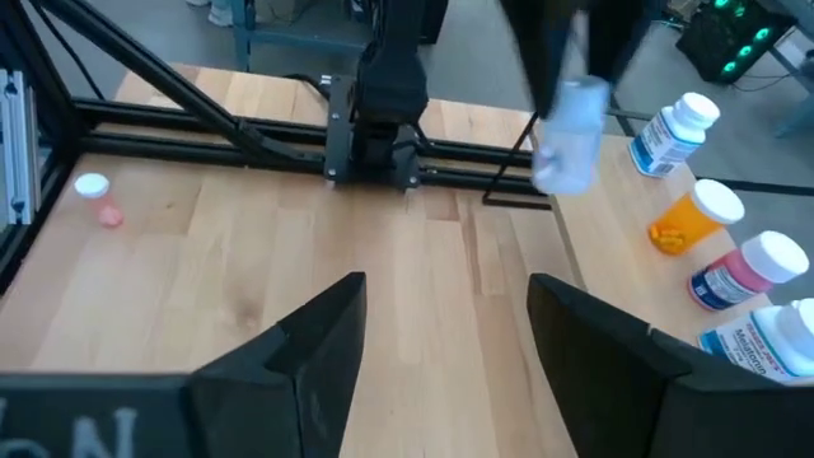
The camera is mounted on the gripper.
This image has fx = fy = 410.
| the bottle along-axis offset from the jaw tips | 12.7 cm. |
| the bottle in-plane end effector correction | 7.2 cm right; 1.0 cm up. |
